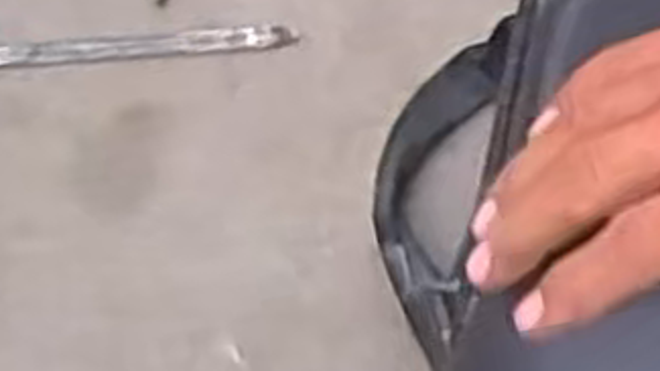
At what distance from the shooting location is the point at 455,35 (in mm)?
1272

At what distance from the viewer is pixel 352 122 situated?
49.18 inches

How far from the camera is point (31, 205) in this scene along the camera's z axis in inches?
49.08

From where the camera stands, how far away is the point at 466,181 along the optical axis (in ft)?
3.964

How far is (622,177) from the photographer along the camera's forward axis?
394mm

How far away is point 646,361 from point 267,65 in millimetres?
862

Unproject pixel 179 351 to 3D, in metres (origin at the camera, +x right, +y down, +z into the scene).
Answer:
(-0.121, 0.135, 1.221)

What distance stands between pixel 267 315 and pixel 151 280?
100 millimetres

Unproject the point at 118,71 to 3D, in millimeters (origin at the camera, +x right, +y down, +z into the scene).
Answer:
(-177, -96, 1258)

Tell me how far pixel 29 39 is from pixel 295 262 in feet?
0.967

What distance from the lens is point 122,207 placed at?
1241 millimetres

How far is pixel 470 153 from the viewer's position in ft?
4.003

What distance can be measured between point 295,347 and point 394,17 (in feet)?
0.974

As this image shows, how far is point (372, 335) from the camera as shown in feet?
3.970

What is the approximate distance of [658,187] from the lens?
390mm

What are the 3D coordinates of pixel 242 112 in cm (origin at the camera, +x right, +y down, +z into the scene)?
(-7.3, -6.2, 125.2)

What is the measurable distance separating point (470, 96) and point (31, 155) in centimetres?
37.0

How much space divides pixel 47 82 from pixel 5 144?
63 mm
